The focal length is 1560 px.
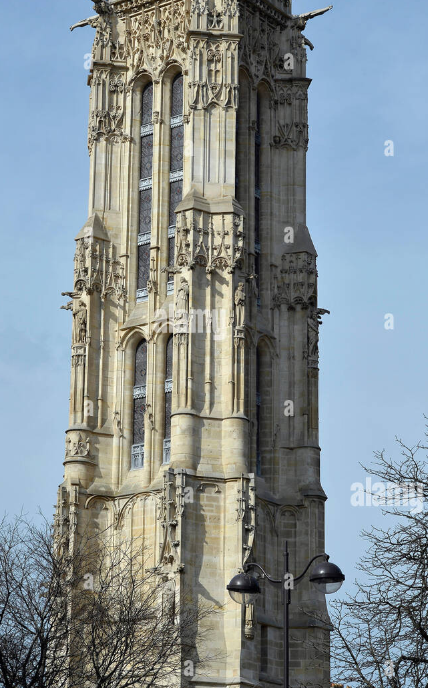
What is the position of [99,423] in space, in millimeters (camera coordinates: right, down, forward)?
(-3829, 2638, 51964)

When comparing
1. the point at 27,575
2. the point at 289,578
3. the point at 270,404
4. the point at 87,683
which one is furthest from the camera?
the point at 270,404

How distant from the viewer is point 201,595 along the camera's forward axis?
46549 millimetres

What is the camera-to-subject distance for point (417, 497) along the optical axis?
22832 mm

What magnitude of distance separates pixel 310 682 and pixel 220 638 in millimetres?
3238

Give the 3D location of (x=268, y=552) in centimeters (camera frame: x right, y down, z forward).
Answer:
(176, 671, 5018)

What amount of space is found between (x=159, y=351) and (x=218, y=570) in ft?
26.8

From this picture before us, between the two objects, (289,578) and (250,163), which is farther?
(250,163)

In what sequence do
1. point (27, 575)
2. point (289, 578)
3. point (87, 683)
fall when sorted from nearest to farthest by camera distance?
point (289, 578) → point (27, 575) → point (87, 683)

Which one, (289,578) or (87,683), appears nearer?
(289,578)

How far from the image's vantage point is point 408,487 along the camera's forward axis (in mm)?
23019

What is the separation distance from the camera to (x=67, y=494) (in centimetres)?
5050

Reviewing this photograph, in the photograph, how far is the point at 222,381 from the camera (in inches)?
1937

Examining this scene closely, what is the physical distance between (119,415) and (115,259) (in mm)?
5504

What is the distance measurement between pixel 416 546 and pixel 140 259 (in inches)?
1261

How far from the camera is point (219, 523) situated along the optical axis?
4766 cm

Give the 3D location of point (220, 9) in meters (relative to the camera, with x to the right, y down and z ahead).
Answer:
(0.20, -11.27, 52.52)

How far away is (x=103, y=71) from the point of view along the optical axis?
181ft

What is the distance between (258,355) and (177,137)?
26.6 ft

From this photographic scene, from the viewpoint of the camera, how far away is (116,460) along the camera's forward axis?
51559 mm

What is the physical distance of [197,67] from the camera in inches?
2051

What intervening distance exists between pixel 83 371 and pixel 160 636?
1823 centimetres
